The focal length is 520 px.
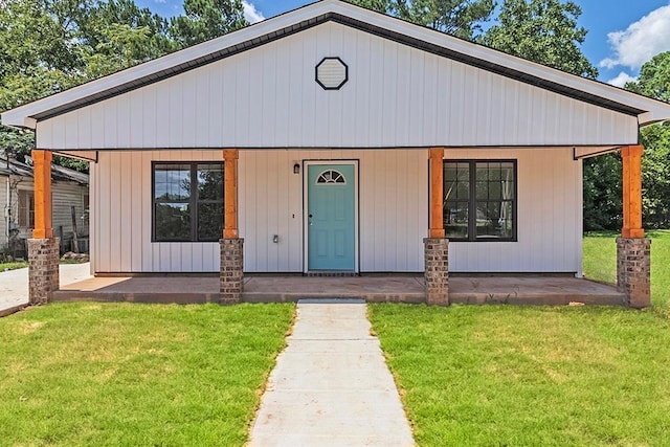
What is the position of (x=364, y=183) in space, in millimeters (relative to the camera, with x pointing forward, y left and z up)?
(9477, -543, 724)

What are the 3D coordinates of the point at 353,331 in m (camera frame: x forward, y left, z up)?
(6.04, -0.21, -1.25)

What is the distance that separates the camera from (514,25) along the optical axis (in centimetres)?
2502

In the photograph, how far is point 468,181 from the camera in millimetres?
9531

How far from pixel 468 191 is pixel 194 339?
19.4ft

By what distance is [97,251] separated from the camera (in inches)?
378

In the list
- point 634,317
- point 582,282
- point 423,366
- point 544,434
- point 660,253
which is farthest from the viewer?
point 660,253

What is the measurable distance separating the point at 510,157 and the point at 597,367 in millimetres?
5470

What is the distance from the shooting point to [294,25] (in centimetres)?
730

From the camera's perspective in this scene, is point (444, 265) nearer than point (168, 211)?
Yes

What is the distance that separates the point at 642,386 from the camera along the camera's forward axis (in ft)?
13.5

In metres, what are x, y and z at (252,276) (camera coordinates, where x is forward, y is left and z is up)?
(9.41, 1.48, -0.96)

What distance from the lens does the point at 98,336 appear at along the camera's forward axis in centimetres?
561

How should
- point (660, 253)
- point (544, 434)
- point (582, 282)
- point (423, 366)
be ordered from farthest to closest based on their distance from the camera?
point (660, 253)
point (582, 282)
point (423, 366)
point (544, 434)

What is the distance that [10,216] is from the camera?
14969 millimetres

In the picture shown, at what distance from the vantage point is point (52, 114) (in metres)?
7.39

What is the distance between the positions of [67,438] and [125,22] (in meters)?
25.6

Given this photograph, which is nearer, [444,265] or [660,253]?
[444,265]

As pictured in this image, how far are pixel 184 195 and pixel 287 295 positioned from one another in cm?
329

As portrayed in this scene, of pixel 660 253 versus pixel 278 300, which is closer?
pixel 278 300

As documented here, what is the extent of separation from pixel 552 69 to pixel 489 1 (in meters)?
23.0

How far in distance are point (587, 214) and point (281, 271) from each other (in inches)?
784

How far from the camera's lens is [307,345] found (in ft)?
18.1
